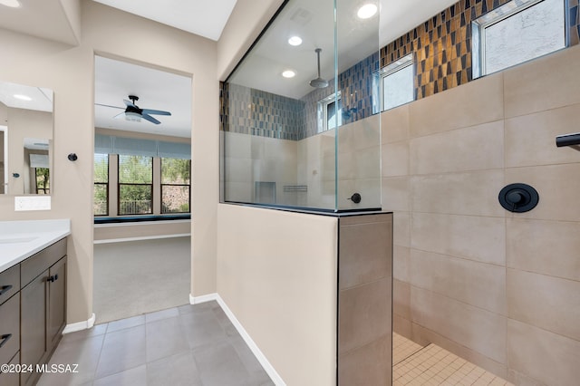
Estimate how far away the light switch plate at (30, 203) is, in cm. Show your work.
Edges: (14, 203), (51, 202)
Real span ≈ 31.5 cm
Span in pixels = √((51 − 14)² + (203 − 202)²) = 37 px
Focal length ≈ 240 px
Depth = focal length × real span / span in pixels = 240 × 31.5 / 37 = 204.3 cm
